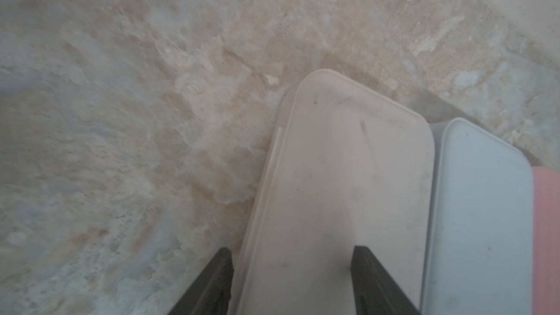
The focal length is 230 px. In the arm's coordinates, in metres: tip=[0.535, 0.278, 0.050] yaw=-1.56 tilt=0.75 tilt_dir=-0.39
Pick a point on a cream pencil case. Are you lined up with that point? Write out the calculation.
Cream pencil case: at (345, 175)
Spot straight below the gripper: (293, 254)
Offset right in the image ≈ 0.022 m
Offset up in the image ≈ 0.031 m
Image right, in the arm's axes = (cos(yaw), sin(yaw)) = (cos(-1.56), sin(-1.56)) = (0.011, -1.000)
Image up, in the arm's axes = (-sin(yaw), cos(yaw)) = (1.000, 0.011)
Move = offset right · image right + offset up · image up = 0.022 · (0.011, -1.000) + 0.031 · (1.000, 0.011) = (0.031, -0.022) m
Goal = tip + move = (0.535, 0.278) + (0.031, -0.022) = (0.566, 0.256) m
Length of the move = √(0.031² + (-0.022)²) = 0.038 m
Lined up (within 0.02 m)? 0.038 ≥ 0.02, so no
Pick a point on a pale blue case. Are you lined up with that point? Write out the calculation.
Pale blue case: at (481, 211)
Spot straight below the gripper: (293, 254)
Offset right in the image ≈ 0.117 m
Offset up in the image ≈ 0.013 m
Image right, in the arm's axes = (cos(yaw), sin(yaw)) = (cos(-1.56), sin(-1.56)) = (0.011, -1.000)
Image up, in the arm's axes = (-sin(yaw), cos(yaw)) = (1.000, 0.011)
Move = offset right · image right + offset up · image up = 0.117 · (0.011, -1.000) + 0.013 · (1.000, 0.011) = (0.014, -0.117) m
Goal = tip + move = (0.535, 0.278) + (0.014, -0.117) = (0.549, 0.161) m
Length of the move = √(0.014² + (-0.117)²) = 0.118 m
Lined up (within 0.02 m)? 0.118 ≥ 0.02, so no
